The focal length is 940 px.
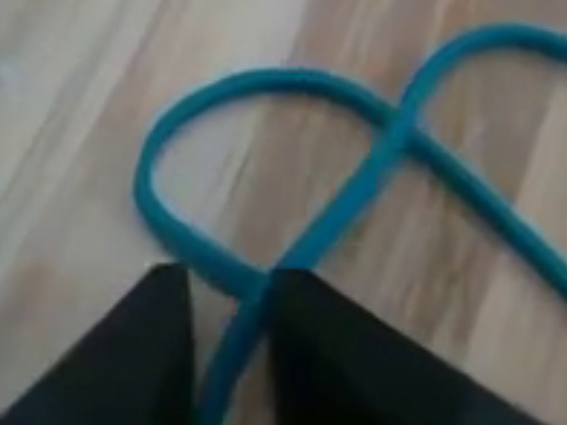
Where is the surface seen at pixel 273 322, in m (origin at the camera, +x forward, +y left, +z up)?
(0.099, 0.001, -0.011)

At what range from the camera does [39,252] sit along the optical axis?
0.327 ft

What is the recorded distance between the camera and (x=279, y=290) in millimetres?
102

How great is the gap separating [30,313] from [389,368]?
39 mm

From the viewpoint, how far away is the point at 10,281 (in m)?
0.098

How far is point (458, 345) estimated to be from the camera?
0.106 meters

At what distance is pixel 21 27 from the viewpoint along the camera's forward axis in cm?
10.8

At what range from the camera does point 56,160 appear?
103 millimetres

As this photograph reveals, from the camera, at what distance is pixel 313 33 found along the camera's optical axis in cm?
11.5

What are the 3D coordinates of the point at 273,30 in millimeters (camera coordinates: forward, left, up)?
(114, 2, 22)

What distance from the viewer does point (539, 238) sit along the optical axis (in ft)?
0.364

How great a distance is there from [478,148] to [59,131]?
4.9 cm

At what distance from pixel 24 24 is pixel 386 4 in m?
0.045

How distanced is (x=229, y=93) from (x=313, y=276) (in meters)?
0.023

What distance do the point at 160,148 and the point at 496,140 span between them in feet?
0.131

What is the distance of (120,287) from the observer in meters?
0.100

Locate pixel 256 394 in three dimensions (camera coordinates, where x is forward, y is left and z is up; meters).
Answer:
(0.100, 0.003, -0.019)
